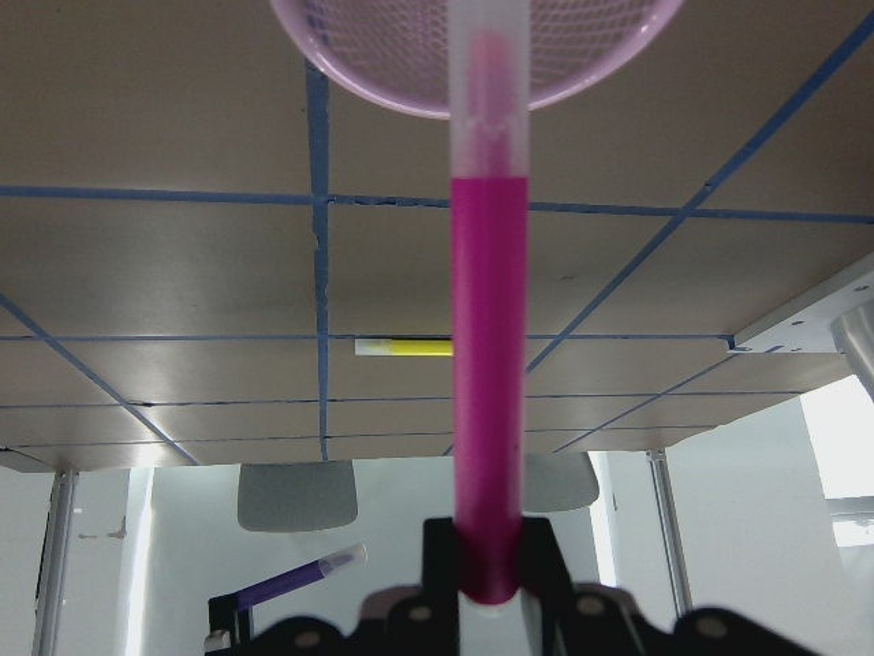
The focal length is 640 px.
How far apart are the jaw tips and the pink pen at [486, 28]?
12.1 cm
